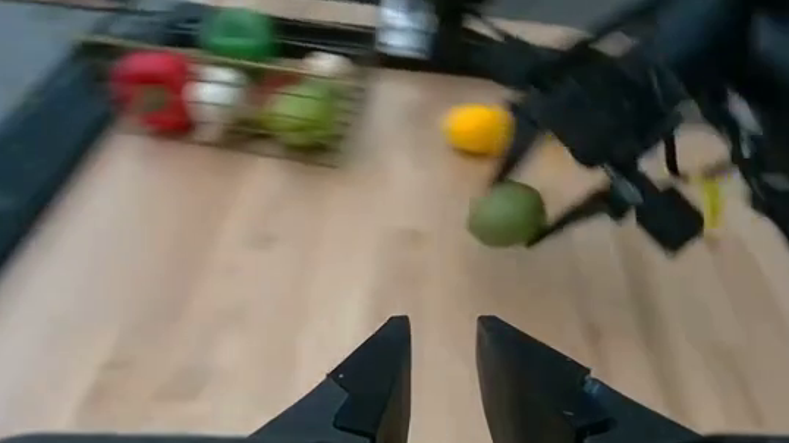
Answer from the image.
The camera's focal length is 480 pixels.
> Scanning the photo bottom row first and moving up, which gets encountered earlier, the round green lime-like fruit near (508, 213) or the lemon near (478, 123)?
The round green lime-like fruit.
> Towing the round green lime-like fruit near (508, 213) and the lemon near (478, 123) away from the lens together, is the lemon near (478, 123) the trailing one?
No.
